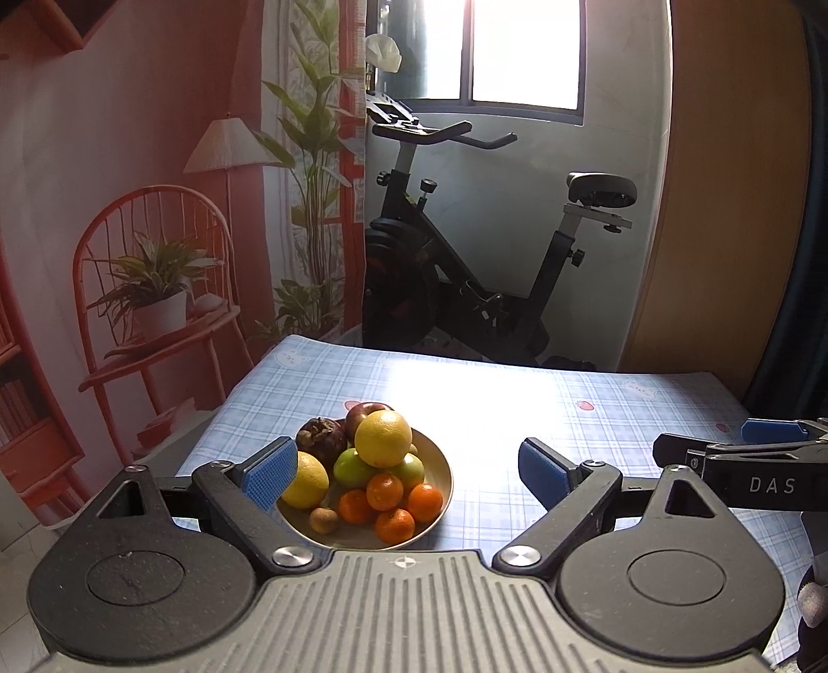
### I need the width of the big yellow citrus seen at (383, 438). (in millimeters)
52 millimeters

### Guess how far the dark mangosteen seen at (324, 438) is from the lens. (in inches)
15.3 inches

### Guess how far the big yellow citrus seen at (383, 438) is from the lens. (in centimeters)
35.4 centimeters

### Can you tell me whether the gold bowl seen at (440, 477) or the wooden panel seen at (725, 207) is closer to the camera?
the gold bowl

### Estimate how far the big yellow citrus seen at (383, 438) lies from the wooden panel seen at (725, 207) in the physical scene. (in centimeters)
69.8 centimeters

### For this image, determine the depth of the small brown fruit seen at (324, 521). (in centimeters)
32.9 centimeters

